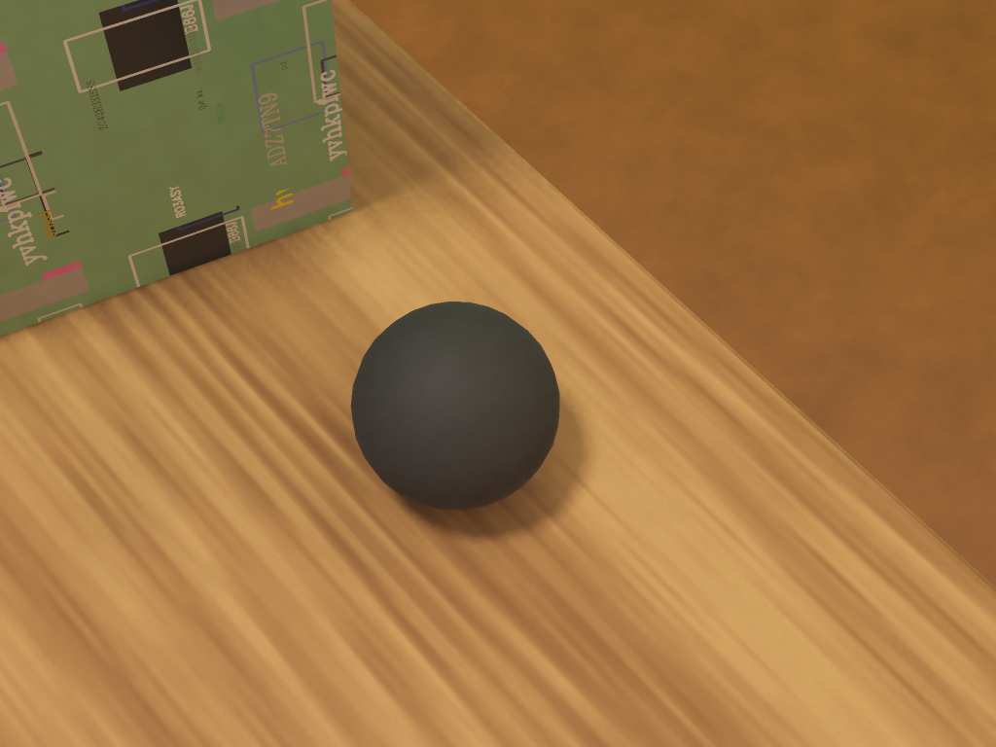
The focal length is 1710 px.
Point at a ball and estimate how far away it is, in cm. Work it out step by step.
Pixel: (455, 406)
Endpoints: (351, 406), (558, 406)
Apparent span = 558 - 351 = 207 px
True span ~ 4.3 cm
Distance = focal length * true span / apparent span = 1710 * 4.3 / 207 = 35.5 cm
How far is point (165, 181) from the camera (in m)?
0.373
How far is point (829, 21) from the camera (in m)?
1.627
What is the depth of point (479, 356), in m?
0.341
